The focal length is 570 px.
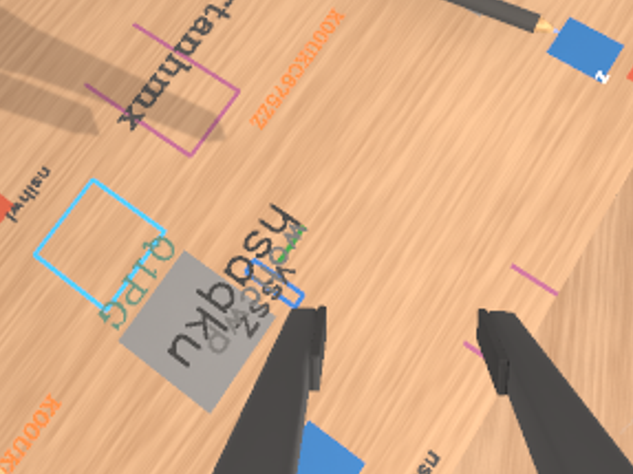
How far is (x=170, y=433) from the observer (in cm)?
21.8

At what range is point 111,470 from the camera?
0.220 m

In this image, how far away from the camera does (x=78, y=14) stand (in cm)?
24.6

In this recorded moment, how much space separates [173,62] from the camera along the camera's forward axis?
23.7cm

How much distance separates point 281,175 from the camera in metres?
0.224

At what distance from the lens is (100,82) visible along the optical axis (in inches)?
9.46

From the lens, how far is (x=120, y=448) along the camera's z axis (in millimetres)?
220
